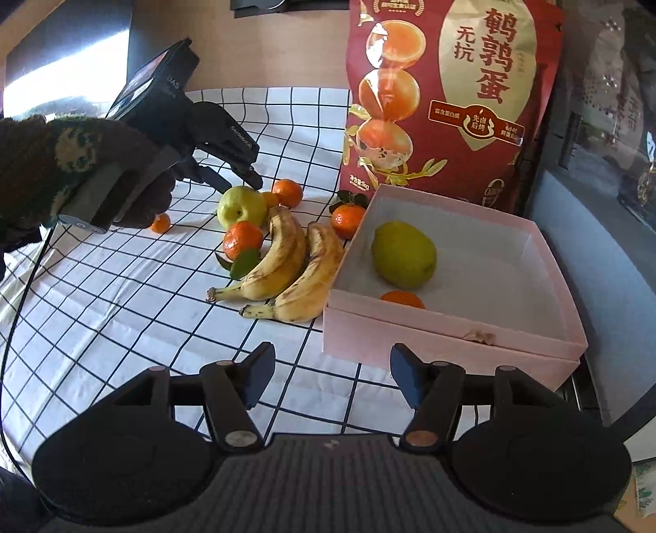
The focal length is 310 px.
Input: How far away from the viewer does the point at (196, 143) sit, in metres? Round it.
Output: 0.23 metres.
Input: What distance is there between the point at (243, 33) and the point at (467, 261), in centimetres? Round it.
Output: I get 50 centimetres.
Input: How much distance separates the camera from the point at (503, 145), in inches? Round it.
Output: Its depth is about 11 inches.
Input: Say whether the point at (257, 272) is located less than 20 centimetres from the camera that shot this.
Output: No
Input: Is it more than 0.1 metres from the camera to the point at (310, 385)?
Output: Yes
